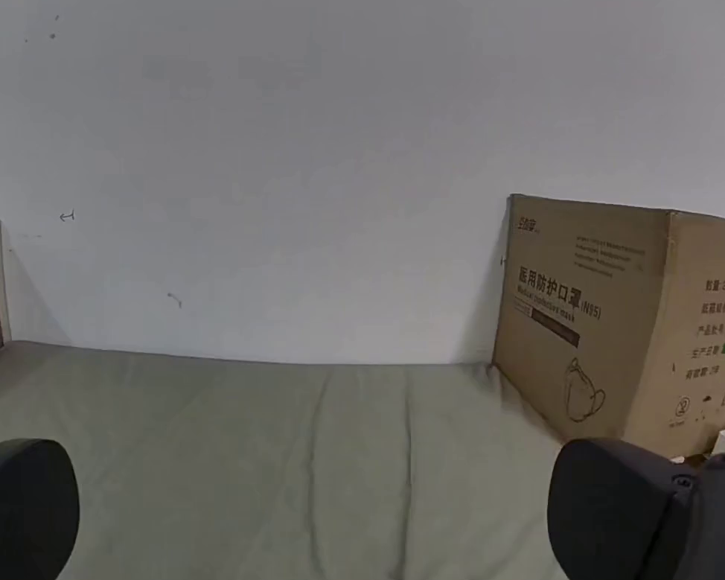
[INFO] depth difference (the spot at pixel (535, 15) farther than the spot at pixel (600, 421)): 10.9 in.
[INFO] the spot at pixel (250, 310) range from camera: 44.2 in.
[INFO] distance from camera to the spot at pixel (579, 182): 45.4 in.
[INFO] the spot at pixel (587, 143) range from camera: 44.3 in.
